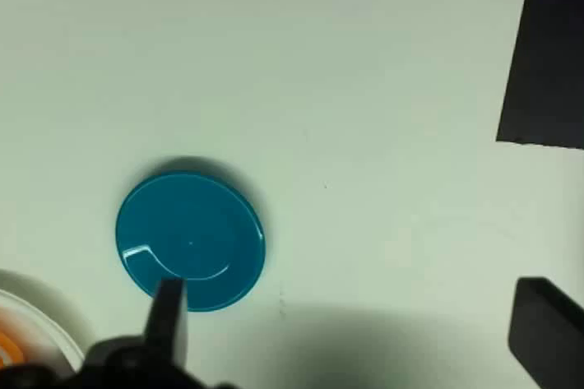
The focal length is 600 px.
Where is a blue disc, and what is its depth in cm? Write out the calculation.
Position in the image: (188, 224)
Edge pixels: (119, 212), (262, 267)
Apparent span = √((262 - 119)² + (267 - 212)²) = 153 px
Physical span ≈ 9.9 cm
Depth = focal length × physical span / apparent span = 600 × 9.9 / 153 = 38.8 cm
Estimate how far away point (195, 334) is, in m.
0.416
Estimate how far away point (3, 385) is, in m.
0.105
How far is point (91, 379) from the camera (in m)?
0.115
